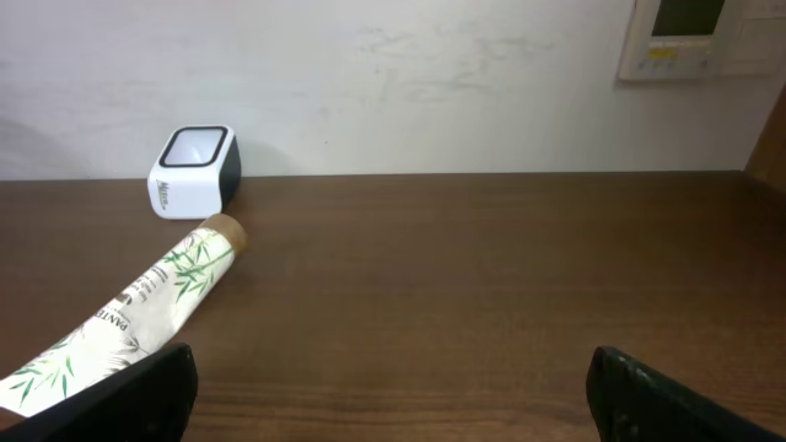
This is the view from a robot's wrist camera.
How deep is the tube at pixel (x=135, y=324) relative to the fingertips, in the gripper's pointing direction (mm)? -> roughly 162 mm
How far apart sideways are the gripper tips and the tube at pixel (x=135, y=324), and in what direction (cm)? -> 19.0 cm to the left
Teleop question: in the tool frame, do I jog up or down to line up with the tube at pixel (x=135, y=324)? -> down
